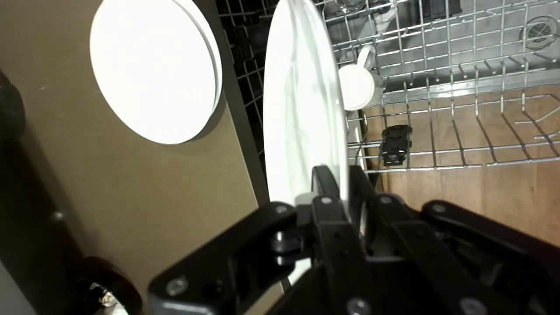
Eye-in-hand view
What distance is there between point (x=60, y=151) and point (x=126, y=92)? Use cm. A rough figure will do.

about 29 cm

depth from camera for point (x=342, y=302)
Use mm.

about 70 mm

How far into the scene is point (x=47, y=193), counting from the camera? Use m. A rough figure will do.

about 0.71 m

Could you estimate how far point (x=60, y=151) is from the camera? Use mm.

about 625 mm

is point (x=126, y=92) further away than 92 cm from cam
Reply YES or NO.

NO

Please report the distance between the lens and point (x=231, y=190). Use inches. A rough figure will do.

about 19 in

